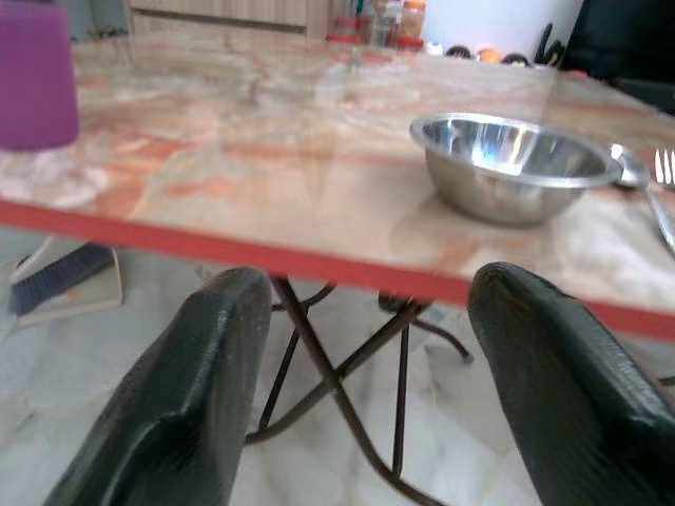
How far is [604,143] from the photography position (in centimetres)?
44.1

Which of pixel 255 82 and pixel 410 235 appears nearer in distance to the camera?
pixel 410 235

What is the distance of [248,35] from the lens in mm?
862

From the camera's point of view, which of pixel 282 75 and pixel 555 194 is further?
pixel 282 75

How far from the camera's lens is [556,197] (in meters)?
0.229

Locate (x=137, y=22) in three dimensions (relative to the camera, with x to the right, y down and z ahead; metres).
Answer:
(-0.619, -0.702, 1.294)

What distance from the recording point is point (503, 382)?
0.285ft

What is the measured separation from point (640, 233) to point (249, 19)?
126.0cm

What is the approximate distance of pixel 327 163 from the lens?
1.046ft

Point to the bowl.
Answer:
(512,162)

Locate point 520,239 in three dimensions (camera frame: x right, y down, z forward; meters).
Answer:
(0.105, -0.008, 0.253)

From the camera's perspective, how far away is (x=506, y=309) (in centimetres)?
8.5

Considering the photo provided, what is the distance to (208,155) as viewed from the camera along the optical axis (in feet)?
1.025

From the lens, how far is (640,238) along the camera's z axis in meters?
0.268

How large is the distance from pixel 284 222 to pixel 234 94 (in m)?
0.287

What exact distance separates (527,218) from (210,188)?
19.3cm

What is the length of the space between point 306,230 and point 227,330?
0.172 metres

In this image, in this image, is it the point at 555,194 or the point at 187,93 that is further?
the point at 187,93
